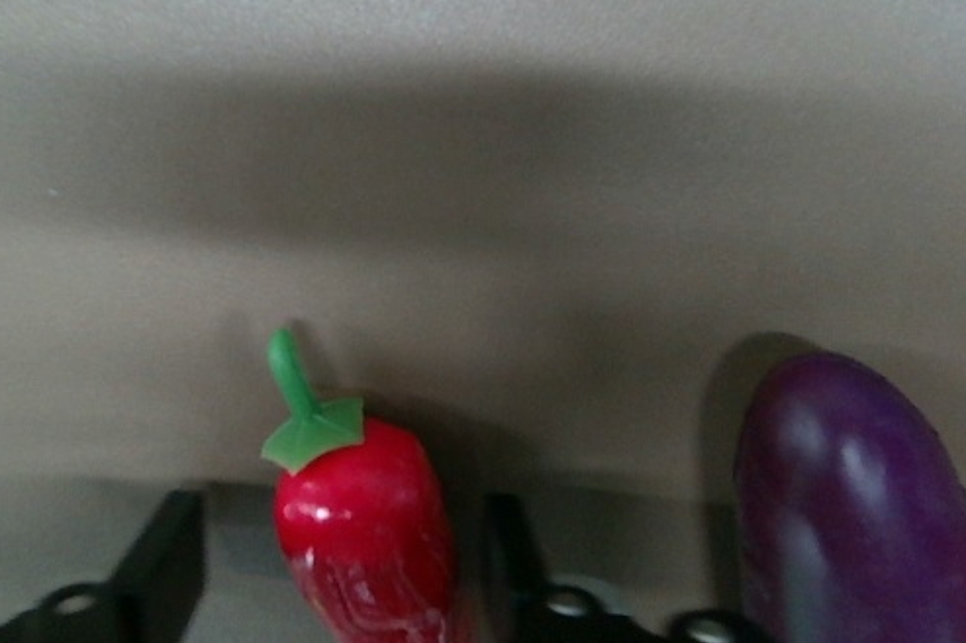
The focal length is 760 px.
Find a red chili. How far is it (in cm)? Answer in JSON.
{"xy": [369, 559], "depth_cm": 13.3}
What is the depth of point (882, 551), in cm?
12.2
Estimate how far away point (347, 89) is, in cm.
13.0
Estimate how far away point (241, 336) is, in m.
0.14
